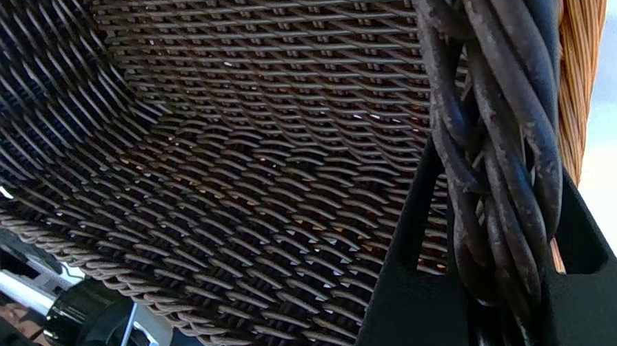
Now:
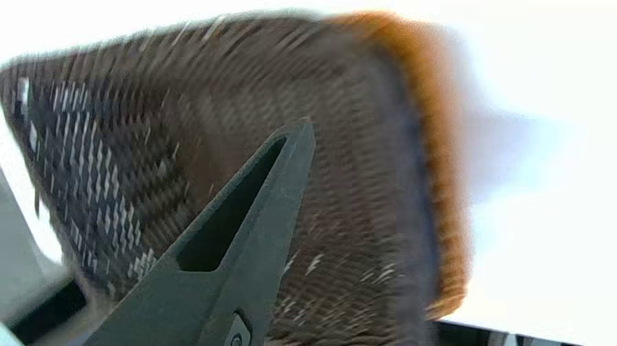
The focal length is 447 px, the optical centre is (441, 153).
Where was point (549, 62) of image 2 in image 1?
out of view
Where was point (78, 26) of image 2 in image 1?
out of view
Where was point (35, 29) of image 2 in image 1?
out of view
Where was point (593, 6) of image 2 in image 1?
out of view
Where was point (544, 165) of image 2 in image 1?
out of view
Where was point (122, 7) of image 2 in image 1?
out of view
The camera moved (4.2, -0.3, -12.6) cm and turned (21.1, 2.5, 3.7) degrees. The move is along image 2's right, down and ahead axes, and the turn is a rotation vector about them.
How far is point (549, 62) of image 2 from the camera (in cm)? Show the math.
Same point in image 1: out of view, so can't triangulate
Depth ≈ 33.6 cm
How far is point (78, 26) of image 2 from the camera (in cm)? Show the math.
Same point in image 1: out of view, so can't triangulate
Depth ≈ 48.3 cm
